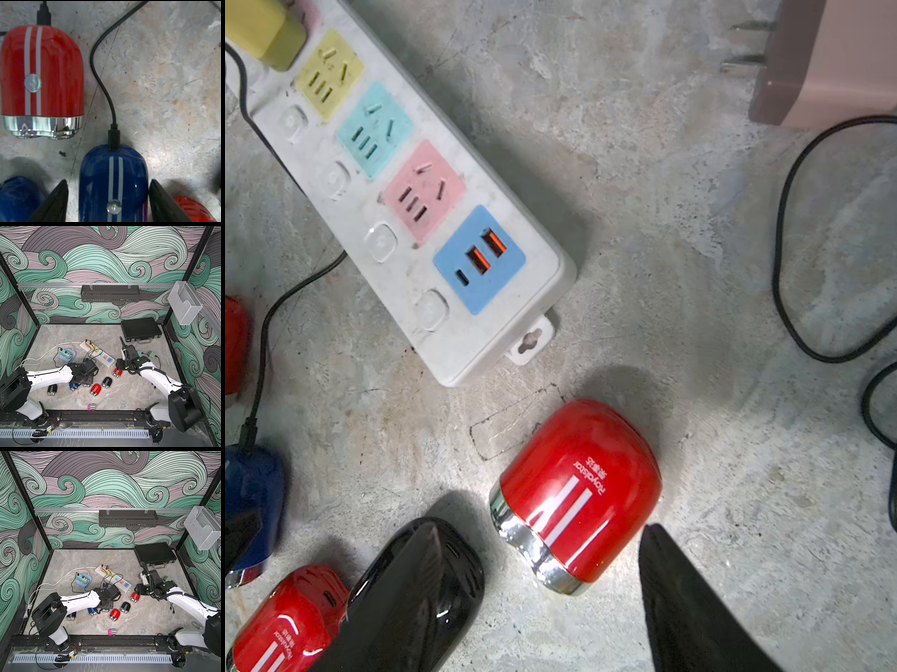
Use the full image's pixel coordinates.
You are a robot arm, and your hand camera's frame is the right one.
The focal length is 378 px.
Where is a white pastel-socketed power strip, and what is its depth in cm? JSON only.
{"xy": [405, 192], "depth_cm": 18.0}
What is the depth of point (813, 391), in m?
0.157
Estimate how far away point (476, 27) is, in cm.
20.5
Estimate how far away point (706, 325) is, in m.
0.169
